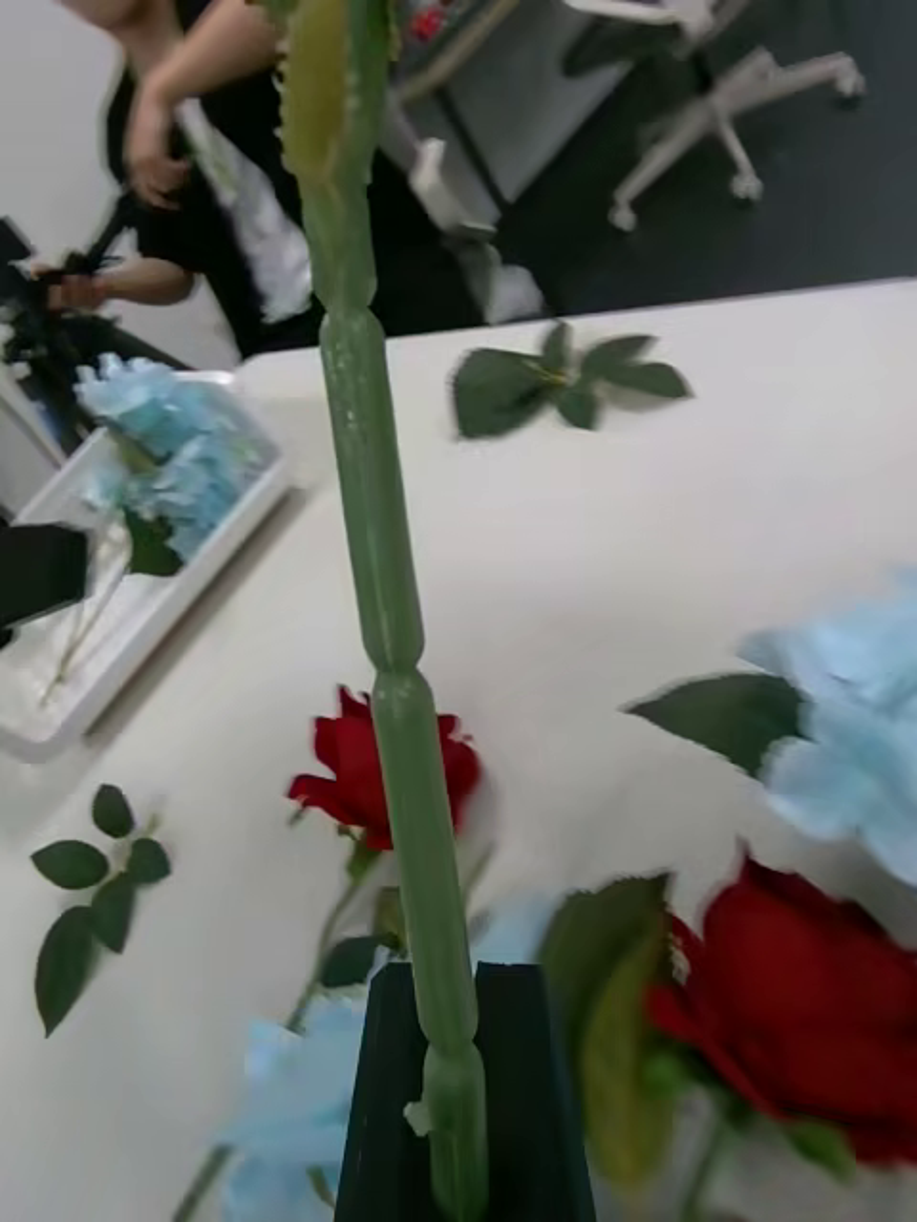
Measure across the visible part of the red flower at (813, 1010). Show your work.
Actual size ≈ 6.5 cm
Edge pixels: (762, 1109), (864, 913)
Apparent size = √((864 − 762)² + (1109 − 913)²) = 221 px
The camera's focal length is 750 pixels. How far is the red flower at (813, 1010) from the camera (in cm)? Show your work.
Depth = focal length × actual size / apparent size = 750 × 6.5 / 221 = 22.1 cm
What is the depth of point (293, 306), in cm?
152.2
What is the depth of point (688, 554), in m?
0.399
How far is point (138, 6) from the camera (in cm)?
110.6
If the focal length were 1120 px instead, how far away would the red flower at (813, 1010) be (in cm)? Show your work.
Depth = focal length × actual size / apparent size = 1120 × 6.5 / 221 = 32.9 cm
